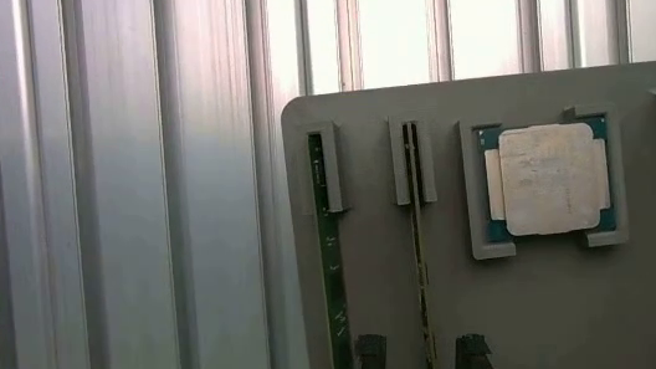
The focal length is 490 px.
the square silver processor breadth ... 1.7 inches
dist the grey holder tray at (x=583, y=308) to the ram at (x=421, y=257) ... 2.9 inches
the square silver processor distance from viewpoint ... 7.6 inches
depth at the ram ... 7.8 inches
